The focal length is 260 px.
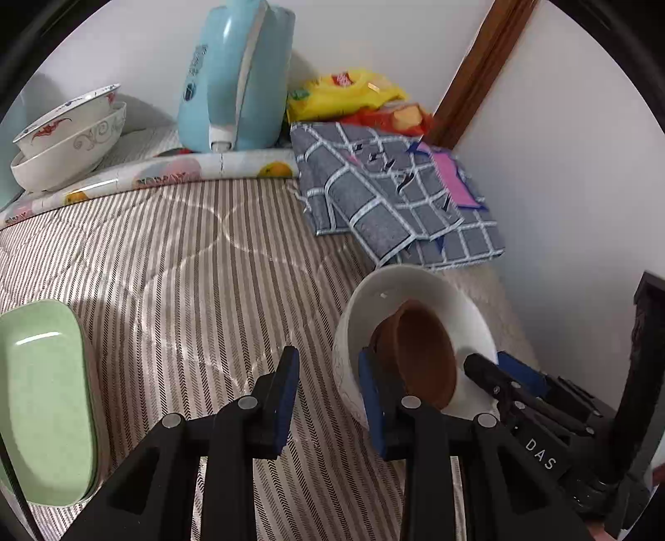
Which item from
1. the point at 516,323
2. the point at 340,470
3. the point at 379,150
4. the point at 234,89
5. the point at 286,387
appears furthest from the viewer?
the point at 516,323

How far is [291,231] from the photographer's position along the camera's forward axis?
0.782 feet

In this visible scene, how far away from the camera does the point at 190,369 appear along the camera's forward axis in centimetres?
14.8

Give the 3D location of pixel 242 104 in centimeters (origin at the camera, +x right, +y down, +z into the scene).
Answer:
(-9.3, -20.1, 21.3)

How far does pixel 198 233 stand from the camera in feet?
0.68

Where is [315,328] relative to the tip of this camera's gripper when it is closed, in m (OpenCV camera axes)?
(-0.010, -0.006, 0.062)

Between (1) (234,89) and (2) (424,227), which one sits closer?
(1) (234,89)

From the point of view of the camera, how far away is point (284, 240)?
9.01 inches

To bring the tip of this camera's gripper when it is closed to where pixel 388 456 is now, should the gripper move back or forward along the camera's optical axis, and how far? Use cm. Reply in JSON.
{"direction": "back", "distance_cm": 6.7}

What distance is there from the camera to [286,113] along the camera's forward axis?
0.28m

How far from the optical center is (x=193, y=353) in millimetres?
154

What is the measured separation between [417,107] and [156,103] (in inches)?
15.99

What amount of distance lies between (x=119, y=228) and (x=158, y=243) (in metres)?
0.06

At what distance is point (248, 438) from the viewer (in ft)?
0.21

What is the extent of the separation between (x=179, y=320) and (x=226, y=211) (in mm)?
120

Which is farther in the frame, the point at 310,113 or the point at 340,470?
the point at 310,113

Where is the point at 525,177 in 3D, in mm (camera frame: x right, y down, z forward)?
(356, -204, 324)

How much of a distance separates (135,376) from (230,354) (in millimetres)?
74

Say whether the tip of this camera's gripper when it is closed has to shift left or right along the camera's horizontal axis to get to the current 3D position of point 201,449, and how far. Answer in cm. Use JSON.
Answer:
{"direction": "left", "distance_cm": 4.0}

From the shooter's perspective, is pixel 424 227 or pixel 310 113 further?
pixel 310 113

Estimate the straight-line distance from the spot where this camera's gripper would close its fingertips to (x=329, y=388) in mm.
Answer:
53

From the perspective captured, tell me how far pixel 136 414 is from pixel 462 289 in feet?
1.10

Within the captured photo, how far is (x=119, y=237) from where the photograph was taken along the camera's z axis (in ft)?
0.58

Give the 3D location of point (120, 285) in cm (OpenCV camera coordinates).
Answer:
(-17.0, -0.4, 15.8)

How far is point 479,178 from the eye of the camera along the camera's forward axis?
1.395 feet

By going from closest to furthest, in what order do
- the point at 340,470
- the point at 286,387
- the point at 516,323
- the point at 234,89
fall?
the point at 286,387 → the point at 340,470 → the point at 234,89 → the point at 516,323

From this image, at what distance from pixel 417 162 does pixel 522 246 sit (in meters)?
0.27
